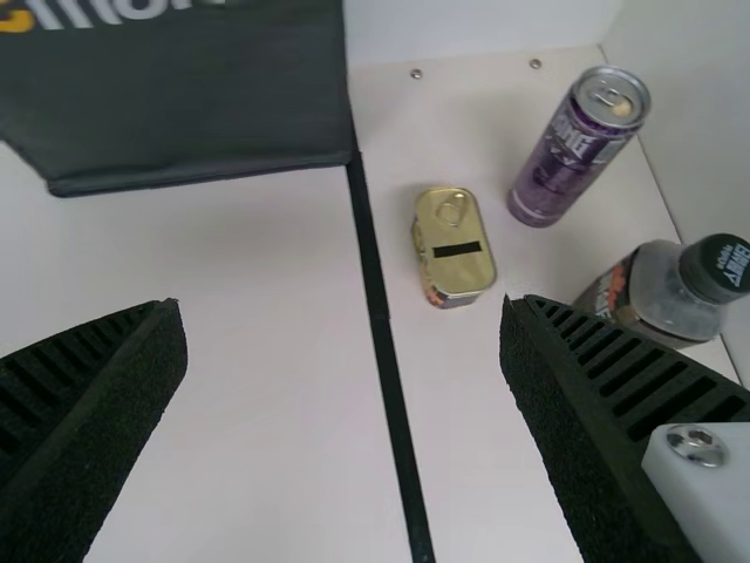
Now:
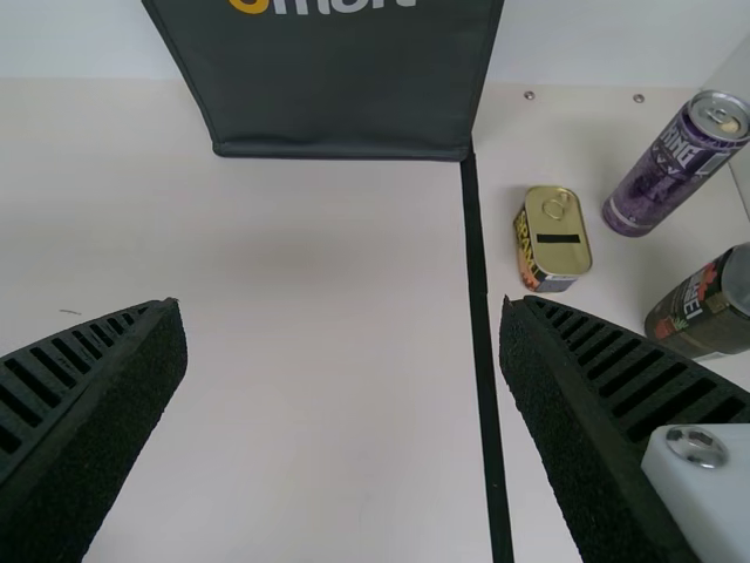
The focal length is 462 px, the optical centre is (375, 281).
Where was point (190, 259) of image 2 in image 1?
[36, 331]
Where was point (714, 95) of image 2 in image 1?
[602, 71]
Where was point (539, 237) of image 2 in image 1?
[436, 251]
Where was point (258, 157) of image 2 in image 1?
[106, 191]
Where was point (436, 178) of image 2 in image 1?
[320, 187]
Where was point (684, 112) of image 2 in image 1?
[571, 95]
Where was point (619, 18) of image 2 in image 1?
out of view
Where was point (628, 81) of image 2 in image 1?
[519, 44]
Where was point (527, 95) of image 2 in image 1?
[413, 74]
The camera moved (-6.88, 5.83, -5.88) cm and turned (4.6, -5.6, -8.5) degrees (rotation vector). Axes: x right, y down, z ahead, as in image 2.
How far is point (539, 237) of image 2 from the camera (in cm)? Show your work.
In image 1: (436, 251)
Lens distortion: small
Without the rotation = (436, 251) rotated by (-4.6, 5.6, 8.5) degrees = (484, 301)
Disparity in y = 301 - 237 = 64 px
Pixels from centre = 301 - 281 = 20 px
Depth = (focal length × move down - pixels from centre × move ahead) / disparity = (462 × 5.83 - 20 × (-5.88)) / 64 = (2693.46 - (-117.6)) / 64 = 2811.06 / 64 = 43.9 cm
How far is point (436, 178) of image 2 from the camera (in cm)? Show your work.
In image 1: (320, 187)
Lens distortion: small
Without the rotation = (320, 187) rotated by (-4.6, 5.6, 8.5) degrees = (377, 222)
Disparity in x = 377 - 436 = -59 px
Pixels from centre = 377 - 375 = 2 px
Depth = (focal length × move right - pixels from centre × move ahead) / disparity = (462 × (-6.88) - 2 × (-5.88)) / (-59) = (-3178.56 - (-11.76)) / (-59) = -3166.8 / (-59) = 53.7 cm
